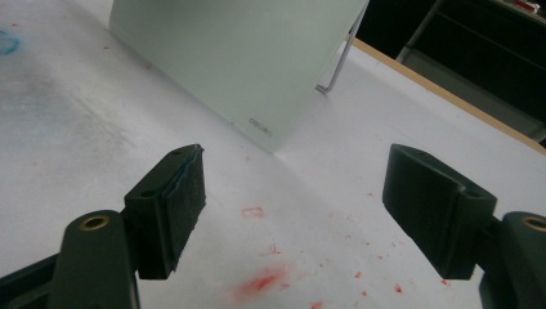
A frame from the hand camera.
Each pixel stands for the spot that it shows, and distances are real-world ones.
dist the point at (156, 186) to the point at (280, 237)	4.8 inches
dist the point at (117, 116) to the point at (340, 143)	7.4 inches
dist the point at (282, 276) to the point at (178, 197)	4.3 inches
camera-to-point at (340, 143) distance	10.3 inches
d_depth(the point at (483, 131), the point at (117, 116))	6.1 inches
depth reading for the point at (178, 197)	3.0 inches
